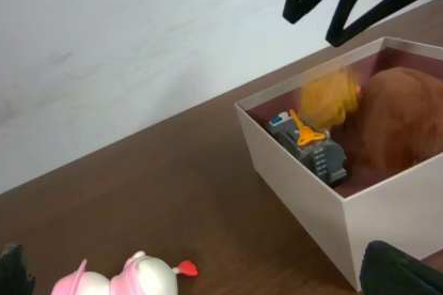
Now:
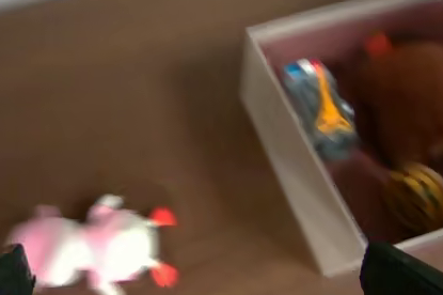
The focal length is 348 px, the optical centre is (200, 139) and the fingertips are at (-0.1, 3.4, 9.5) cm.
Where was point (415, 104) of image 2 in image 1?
[381, 114]
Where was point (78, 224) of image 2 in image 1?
[107, 280]
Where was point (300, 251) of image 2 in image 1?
[330, 275]
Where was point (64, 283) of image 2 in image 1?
out of view
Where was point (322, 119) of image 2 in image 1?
[302, 138]
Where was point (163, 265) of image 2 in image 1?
out of view
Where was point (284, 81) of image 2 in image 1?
[271, 130]
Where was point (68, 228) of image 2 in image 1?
[94, 279]
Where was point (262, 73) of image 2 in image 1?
[253, 128]
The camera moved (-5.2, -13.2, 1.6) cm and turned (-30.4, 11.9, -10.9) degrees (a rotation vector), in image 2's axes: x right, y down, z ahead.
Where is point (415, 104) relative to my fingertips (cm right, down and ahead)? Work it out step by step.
In image 1: (381, 114)
Lens distortion: small
Without the rotation = (381, 114) rotated by (30.4, -11.9, 10.9) degrees = (338, -52)
Parallax in y = -52 - 104 = -156 px
Pixels from centre = -52 - 139 = -191 px
Depth = (focal length · move down - pixels from centre · move ahead) / parallax = (348 · (-13.2) - (-191) · 1.6) / (-156) = (-4593.6 - (-305.6)) / (-156) = -4288 / (-156) = 27.5 cm
Right of the camera ≈ 17.3 cm
Down from the camera ≈ -2.8 cm
From the fingertips = (right, down, depth) - fingertips = (17.3, -2.8, 27.5) - (-0.1, 3.4, 9.5) = (17.4, -6.2, 18.0) cm
If I closed now, would that point be between the fingertips? no
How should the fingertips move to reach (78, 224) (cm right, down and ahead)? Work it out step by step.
In image 1: (107, 280)
Lens distortion: small
Without the rotation = (107, 280) rotated by (30.4, -11.9, 10.9) degrees = (22, 64)
Parallax in y = 64 - 224 = -160 px
Pixels from centre = 64 - 139 = -75 px
Depth = (focal length · move down - pixels from centre · move ahead) / parallax = (348 · (-13.2) - (-75) · 1.6) / (-160) = (-4593.6 - (-120)) / (-160) = -4473.6 / (-160) = 28.0 cm
Right of the camera = (x - centre x) · depth / focal length = (78 - 200) · 28.0 / 348 = -9.8 cm
Down from the camera = (y - centre y) · depth / focal length = (224 - 139) · 28.0 / 348 = 6.8 cm
From the fingertips = (right, down, depth) - fingertips = (-9.8, 6.8, 28.0) - (-0.1, 3.4, 9.5) = (-9.7, 3.4, 18.5) cm
If I closed now, would that point be between the fingertips? no
